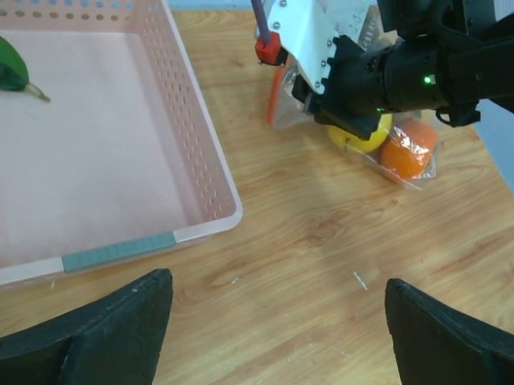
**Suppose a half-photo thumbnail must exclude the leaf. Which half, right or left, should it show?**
Right.

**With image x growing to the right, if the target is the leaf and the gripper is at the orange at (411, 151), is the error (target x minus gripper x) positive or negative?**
Negative.

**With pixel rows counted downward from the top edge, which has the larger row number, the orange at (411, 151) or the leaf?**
The orange.

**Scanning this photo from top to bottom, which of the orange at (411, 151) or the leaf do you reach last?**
The orange.

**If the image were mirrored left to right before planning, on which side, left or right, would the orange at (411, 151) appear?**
Left.

